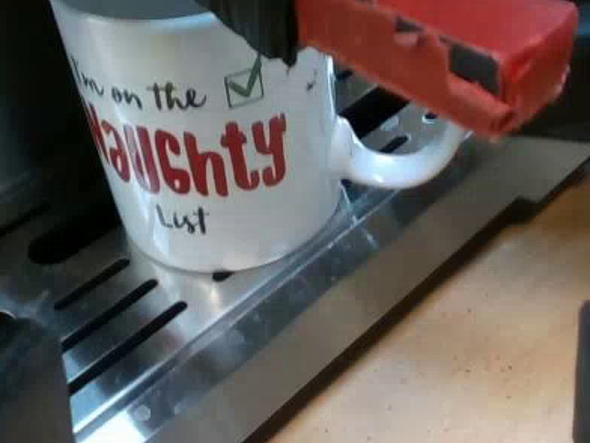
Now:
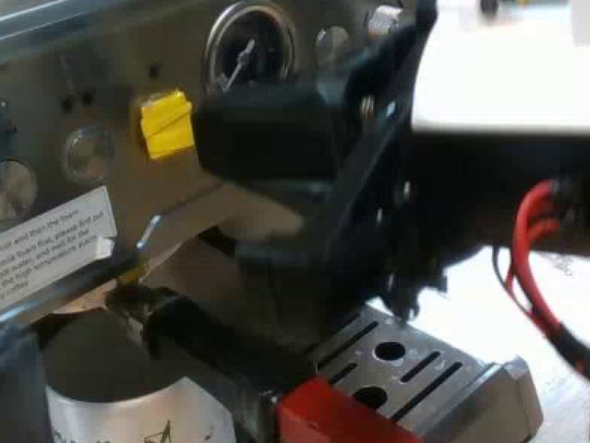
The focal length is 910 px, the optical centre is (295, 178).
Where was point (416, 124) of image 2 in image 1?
out of view
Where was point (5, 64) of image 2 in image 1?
out of view
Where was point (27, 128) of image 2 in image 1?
out of view
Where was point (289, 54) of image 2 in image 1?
out of view
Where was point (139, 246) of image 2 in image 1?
out of view
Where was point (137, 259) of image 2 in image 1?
out of view
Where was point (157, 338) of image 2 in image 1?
out of view
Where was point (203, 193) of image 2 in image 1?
out of view
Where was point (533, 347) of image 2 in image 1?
out of view
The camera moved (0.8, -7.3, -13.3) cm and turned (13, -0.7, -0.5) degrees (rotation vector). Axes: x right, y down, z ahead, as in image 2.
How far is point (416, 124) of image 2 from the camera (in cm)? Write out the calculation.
In image 1: out of view, so can't triangulate
Estimated depth ≈ 22.3 cm
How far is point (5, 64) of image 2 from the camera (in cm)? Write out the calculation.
In image 1: out of view, so can't triangulate
Estimated depth ≈ 27.2 cm
